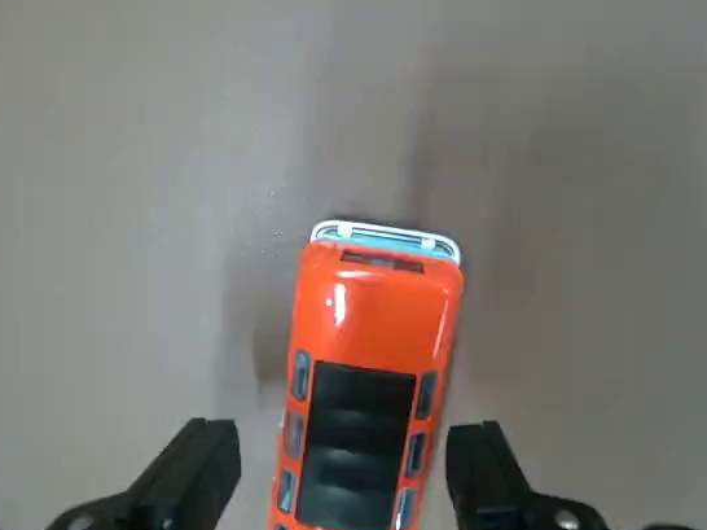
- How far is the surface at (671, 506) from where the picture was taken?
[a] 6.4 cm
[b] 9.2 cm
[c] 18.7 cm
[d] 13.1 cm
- c
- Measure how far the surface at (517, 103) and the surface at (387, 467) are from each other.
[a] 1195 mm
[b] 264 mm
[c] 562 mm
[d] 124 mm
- d
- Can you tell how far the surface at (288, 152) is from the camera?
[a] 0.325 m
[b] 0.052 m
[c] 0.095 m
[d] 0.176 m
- d
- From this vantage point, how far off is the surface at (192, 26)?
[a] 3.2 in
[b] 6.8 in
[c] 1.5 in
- b
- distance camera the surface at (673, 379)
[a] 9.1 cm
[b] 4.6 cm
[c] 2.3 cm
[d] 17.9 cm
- d
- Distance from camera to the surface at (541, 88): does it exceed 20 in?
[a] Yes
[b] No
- b
